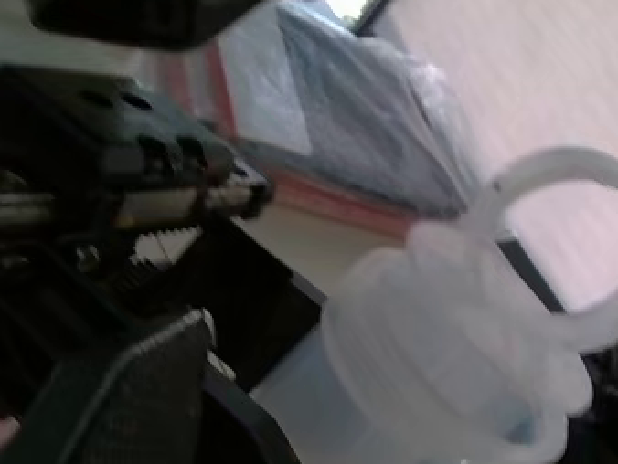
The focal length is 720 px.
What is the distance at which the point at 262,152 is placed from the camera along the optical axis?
478 millimetres

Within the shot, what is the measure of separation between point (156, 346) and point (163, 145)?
6.6cm

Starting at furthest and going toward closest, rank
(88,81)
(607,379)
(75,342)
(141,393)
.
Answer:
(607,379)
(88,81)
(75,342)
(141,393)

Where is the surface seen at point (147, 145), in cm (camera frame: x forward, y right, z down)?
(14.2, -3.0, -1.6)

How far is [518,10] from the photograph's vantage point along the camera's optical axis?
0.947 meters

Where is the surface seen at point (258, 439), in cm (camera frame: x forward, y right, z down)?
(11.0, -0.8, 3.2)

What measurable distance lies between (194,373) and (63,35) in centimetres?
6.7

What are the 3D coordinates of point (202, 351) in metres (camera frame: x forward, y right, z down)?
(0.099, -0.014, 0.016)

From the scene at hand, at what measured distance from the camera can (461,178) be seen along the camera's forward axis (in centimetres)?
62.5

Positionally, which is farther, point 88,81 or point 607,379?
point 607,379

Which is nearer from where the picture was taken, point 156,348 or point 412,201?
point 156,348

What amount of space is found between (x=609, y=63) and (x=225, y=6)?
2.713 ft

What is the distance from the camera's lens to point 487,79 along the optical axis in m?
0.973

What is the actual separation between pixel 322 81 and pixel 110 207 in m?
0.447

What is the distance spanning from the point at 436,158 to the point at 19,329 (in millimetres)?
517

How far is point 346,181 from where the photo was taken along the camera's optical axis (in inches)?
20.60

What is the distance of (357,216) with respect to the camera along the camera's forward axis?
57.0 centimetres

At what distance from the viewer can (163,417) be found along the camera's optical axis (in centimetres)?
8.4

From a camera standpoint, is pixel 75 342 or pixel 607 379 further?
pixel 607 379

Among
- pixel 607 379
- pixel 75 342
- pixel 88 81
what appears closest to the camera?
pixel 75 342

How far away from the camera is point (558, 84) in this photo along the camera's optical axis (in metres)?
0.899

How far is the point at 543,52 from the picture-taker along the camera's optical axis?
917mm
